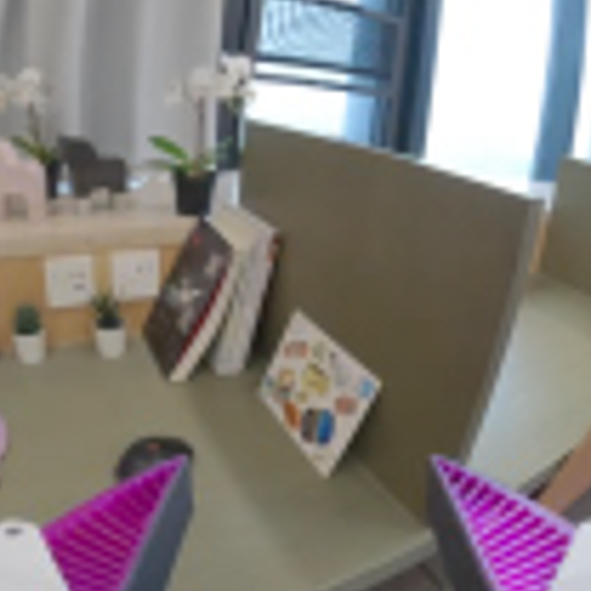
point (264,497) to point (576,304) straight line (meters):
1.1
distance point (491,93) to point (332,332) (meters):
1.7
depth to point (491,93) (meters):
1.9
point (264,497) camera depth (meters):
0.6
nearer of point (139,502) and point (332,332):
point (139,502)
estimated depth of point (576,304) (meters):
1.3
